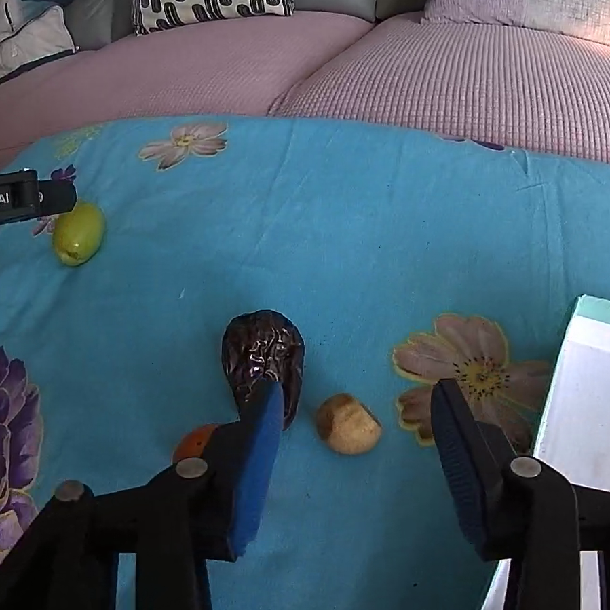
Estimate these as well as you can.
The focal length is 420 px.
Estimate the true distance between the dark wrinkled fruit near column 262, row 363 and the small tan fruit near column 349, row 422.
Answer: 4.5 cm
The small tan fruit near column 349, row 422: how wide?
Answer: 2.7 cm
